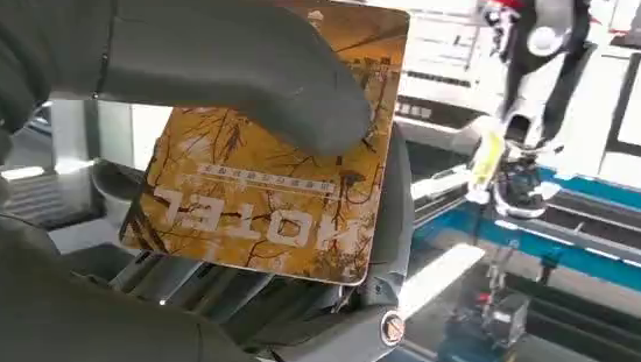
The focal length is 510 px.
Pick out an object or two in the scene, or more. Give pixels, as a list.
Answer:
- card (266, 182)

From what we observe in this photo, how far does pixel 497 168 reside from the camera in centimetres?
187.6

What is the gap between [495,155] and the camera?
1.831 m

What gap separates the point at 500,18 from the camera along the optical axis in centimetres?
577.7

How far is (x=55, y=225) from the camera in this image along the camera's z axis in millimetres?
3396

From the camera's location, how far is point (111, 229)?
11.693 feet

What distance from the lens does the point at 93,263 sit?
11.161 feet
